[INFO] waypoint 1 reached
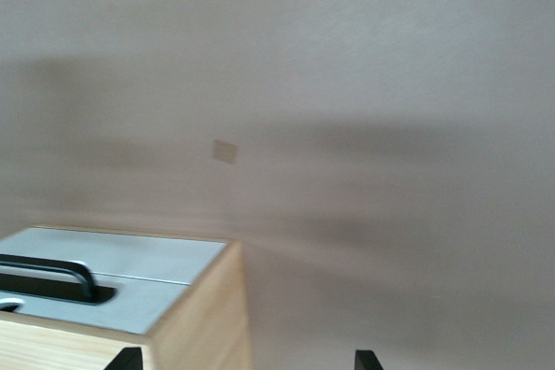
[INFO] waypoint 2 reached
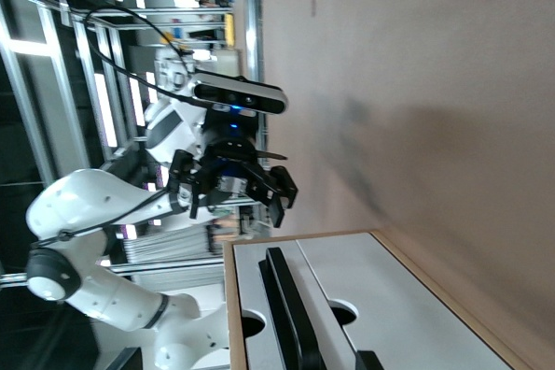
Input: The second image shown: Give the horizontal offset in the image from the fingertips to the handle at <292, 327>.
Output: 2 cm right
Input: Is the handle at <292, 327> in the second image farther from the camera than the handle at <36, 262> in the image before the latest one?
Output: Nope
